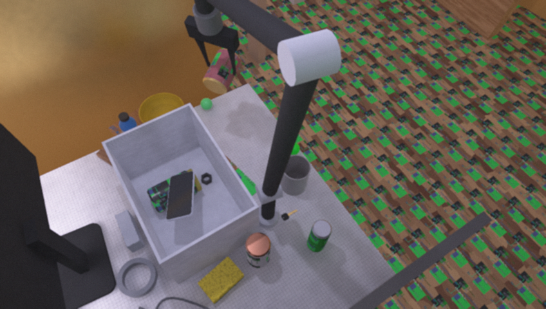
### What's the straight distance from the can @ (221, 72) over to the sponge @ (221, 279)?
22.3 inches

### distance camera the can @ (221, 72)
39.1 inches

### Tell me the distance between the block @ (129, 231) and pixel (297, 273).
19.2 inches

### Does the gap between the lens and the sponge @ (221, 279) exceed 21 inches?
yes

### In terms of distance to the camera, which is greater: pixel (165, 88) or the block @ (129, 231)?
pixel (165, 88)

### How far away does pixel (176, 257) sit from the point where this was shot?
32.8 inches

